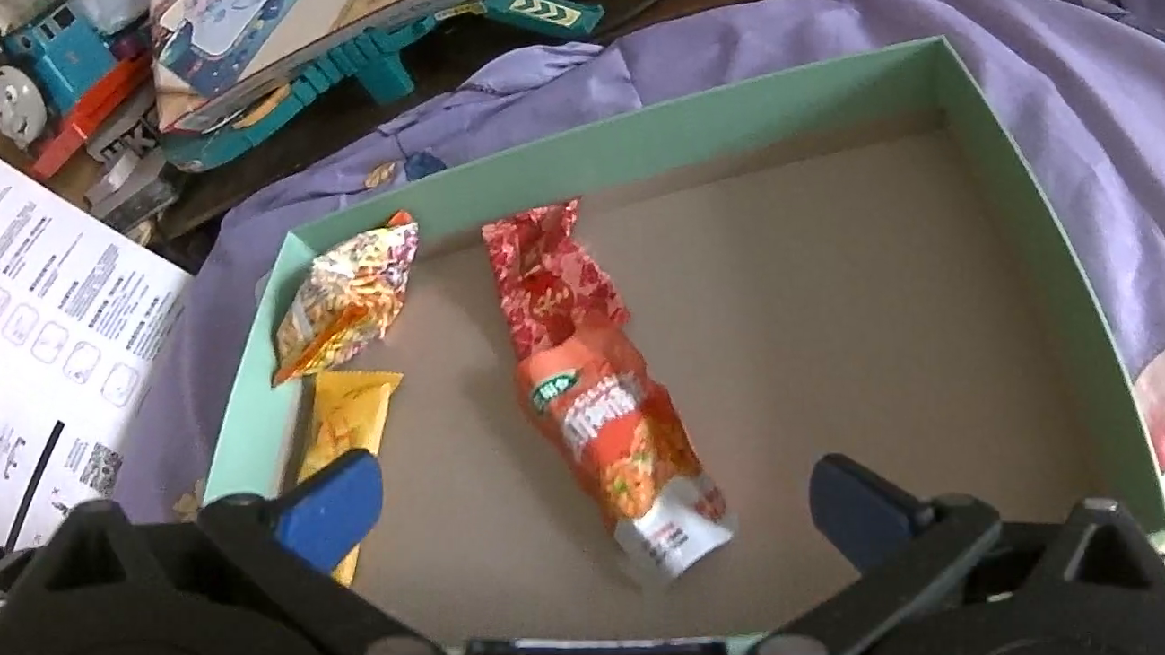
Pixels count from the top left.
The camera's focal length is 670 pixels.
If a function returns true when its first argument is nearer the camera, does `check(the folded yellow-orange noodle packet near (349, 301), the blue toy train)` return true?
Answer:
yes
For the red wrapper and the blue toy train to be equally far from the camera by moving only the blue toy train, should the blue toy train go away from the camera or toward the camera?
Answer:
toward the camera
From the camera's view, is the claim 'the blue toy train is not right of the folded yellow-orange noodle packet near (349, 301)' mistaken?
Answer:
no
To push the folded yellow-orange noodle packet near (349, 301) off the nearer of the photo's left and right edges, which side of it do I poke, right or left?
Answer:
right
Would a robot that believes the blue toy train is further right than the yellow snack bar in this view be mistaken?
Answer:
yes
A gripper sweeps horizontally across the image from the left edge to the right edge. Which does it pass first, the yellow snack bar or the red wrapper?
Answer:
the yellow snack bar
